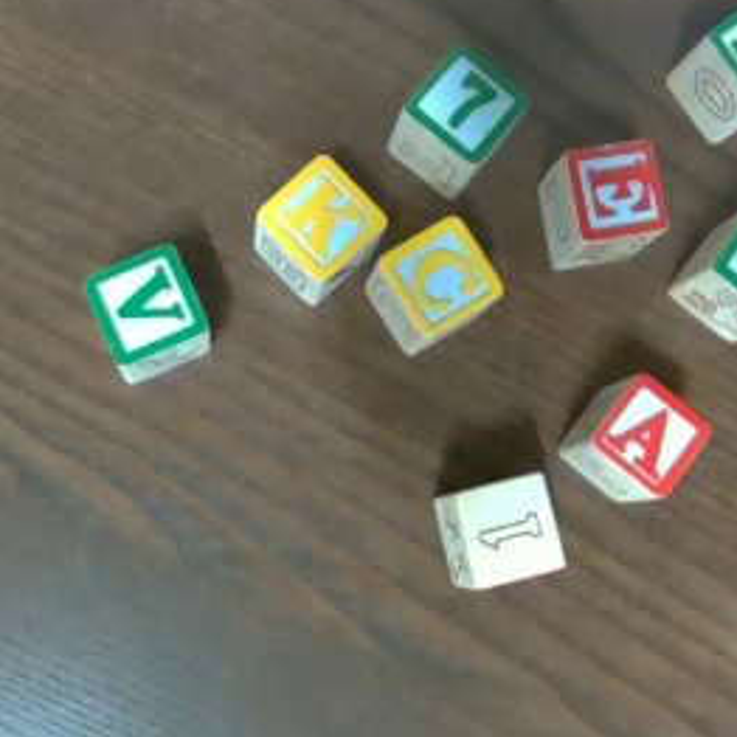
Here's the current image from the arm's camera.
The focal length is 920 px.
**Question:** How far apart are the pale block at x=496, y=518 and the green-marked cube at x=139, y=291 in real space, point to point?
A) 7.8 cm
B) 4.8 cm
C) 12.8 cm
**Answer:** C) 12.8 cm

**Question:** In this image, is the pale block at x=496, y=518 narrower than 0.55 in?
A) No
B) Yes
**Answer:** A) No

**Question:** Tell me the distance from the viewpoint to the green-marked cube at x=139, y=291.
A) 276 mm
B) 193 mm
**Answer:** A) 276 mm

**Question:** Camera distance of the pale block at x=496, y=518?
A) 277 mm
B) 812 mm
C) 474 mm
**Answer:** A) 277 mm

